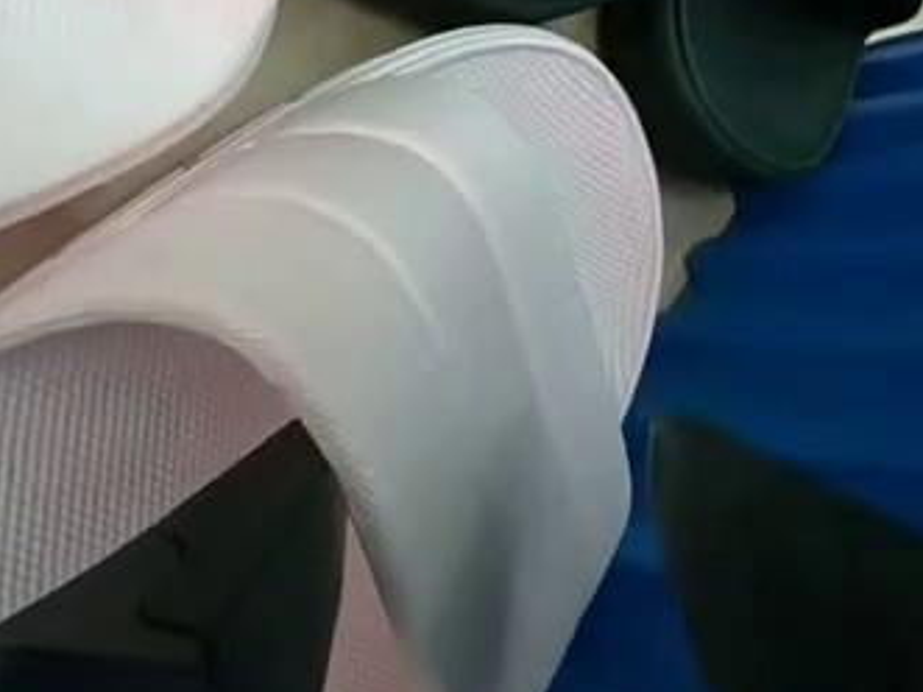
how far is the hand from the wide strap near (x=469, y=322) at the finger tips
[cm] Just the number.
2.1

